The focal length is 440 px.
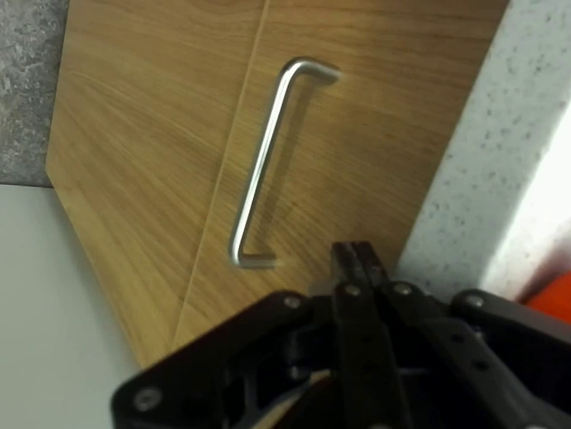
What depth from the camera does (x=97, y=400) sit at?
402 millimetres

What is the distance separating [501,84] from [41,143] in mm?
889

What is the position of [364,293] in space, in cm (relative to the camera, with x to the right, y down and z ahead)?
(2.3, 2.3, 12.6)

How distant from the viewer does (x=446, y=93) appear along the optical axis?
0.566 ft

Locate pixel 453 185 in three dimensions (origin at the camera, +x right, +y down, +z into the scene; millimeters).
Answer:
(55, -10, 147)

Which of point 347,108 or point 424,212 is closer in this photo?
point 424,212

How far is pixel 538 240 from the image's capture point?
0.143 meters

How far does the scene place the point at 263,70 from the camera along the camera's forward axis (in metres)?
0.263

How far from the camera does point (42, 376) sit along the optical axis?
0.410 meters

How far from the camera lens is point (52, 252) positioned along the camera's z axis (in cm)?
61.6

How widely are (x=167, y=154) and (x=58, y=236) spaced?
40.5 centimetres

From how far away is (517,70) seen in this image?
133 mm

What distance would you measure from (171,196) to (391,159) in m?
0.210

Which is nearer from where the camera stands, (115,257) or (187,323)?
(187,323)

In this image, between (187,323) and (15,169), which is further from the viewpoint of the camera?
(15,169)

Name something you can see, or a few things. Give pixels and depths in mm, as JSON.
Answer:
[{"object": "drawer", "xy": [375, 136], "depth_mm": 197}, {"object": "fridge", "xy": [35, 292], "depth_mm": 524}, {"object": "bench", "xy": [488, 178], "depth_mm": 138}, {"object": "cabinet door", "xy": [148, 136], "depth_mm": 396}]

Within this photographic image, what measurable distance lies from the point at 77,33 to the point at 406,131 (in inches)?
24.10

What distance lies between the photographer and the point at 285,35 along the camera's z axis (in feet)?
0.820
